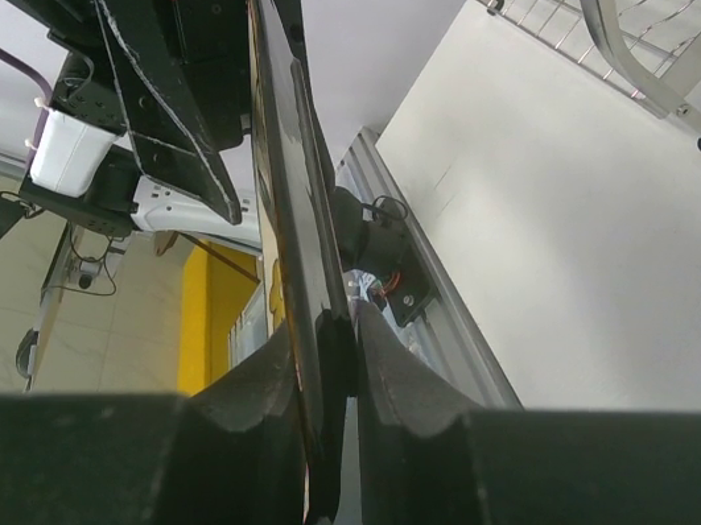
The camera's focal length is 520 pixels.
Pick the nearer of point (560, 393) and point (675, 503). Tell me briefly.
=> Point (675, 503), it seems.
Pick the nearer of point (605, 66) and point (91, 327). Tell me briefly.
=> Point (605, 66), it seems.
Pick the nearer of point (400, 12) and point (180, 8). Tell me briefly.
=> Point (180, 8), it seems.
